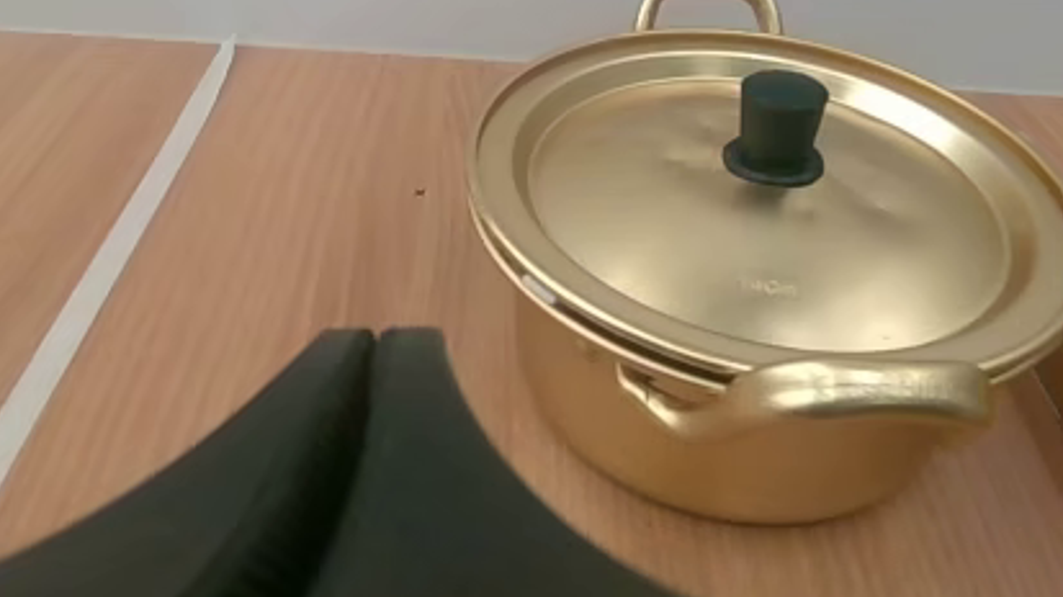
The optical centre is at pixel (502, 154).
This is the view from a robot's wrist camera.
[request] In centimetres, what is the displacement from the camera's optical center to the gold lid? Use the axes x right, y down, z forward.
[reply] (11.5, 2.5, 26.4)
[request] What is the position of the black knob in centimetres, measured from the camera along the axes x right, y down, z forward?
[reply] (7.5, -1.3, 26.8)
